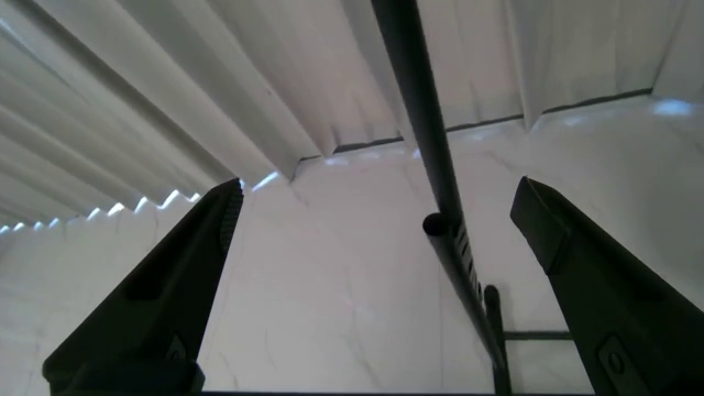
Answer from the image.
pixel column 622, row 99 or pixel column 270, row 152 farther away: pixel column 270, row 152
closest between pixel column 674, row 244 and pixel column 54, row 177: pixel column 674, row 244
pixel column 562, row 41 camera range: 100.0 cm
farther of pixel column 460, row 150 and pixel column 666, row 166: pixel column 460, row 150
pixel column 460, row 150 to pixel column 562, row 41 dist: 44.0 cm
